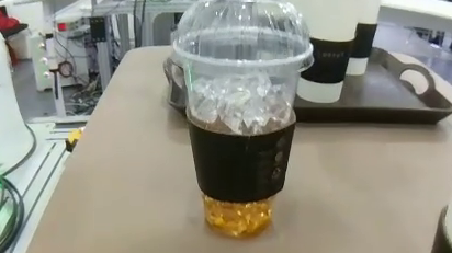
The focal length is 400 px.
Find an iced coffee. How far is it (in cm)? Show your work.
Position in the image: (240, 129)
Opposite edges: (185, 101), (294, 126)
Span in the image = √((294 − 185)² + (126 − 101)²) = 112 px
Actual span ≈ 7.4 cm
Depth = focal length × actual span ÷ span in the image = 400 × 7.4 ÷ 112 = 26.4 cm
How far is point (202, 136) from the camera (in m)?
0.258
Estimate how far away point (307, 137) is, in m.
0.451
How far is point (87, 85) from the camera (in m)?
2.761
